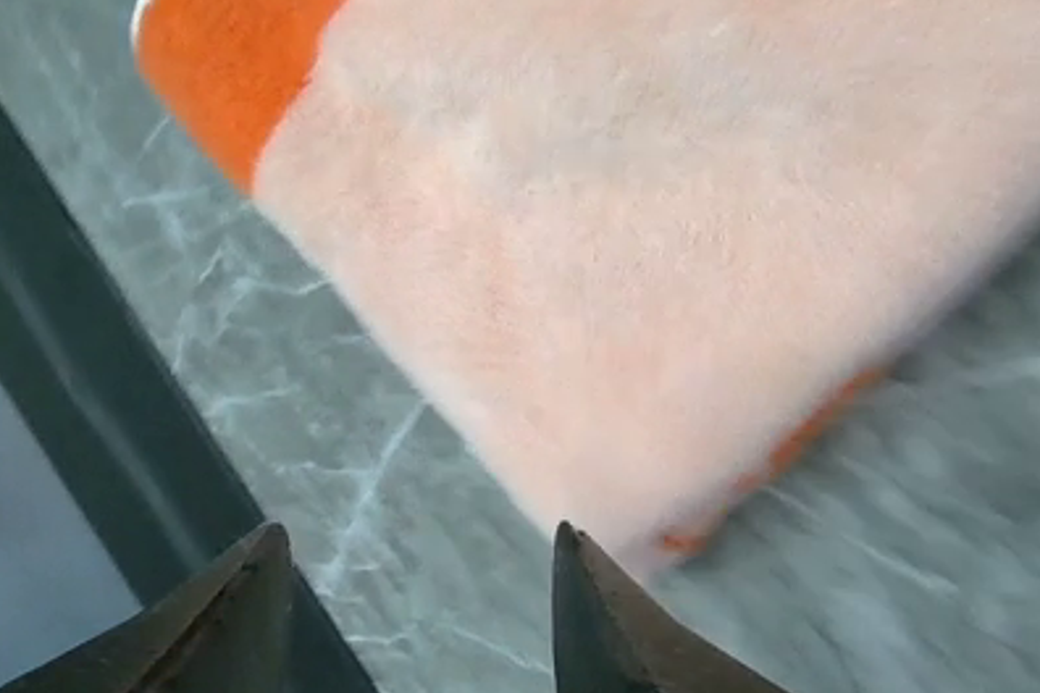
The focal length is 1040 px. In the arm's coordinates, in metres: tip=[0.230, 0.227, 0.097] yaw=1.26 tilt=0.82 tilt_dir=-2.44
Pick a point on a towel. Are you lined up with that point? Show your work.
Towel: at (647, 108)
Where the gripper would land if lowered vertically: (645, 416)
Offset right in the image ≈ -0.008 m
Offset up in the image ≈ 0.053 m
Image right, in the arm's axes = (cos(yaw), sin(yaw)) = (cos(1.26), sin(1.26)) = (0.306, 0.952)
Image up, in the arm's axes = (-sin(yaw), cos(yaw)) = (-0.952, 0.306)
Move = offset right · image right + offset up · image up = -0.008 · (0.306, 0.952) + 0.053 · (-0.952, 0.306) = (-0.053, 0.009) m
New position = tip + move = (0.230, 0.227) + (-0.053, 0.009) = (0.177, 0.236) m
Length of the move = √((-0.053)² + 0.009²) = 0.054 m
Lined up (within 0.02 m)? 0.054 ≥ 0.02, so no
